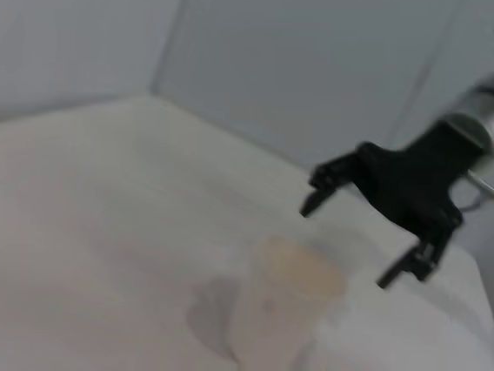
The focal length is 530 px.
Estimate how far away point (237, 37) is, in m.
0.841
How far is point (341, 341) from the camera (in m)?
0.473
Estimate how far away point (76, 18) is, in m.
0.632
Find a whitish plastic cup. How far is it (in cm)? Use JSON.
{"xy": [267, 323], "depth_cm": 36.8}
